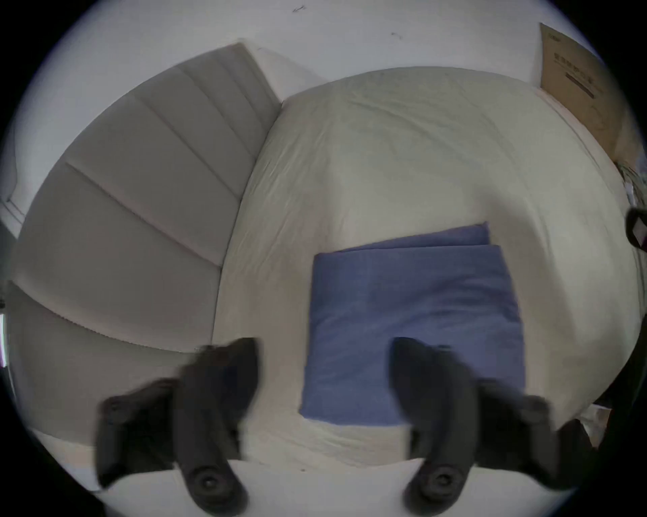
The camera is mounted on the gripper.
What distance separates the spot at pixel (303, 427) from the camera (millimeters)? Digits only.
171
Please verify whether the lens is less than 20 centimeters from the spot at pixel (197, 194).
No.
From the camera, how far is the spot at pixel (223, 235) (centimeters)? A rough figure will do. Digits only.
33
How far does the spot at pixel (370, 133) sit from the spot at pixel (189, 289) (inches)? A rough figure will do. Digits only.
17
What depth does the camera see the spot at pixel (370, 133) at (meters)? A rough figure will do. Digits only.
0.33
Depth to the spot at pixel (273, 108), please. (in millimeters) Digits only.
550
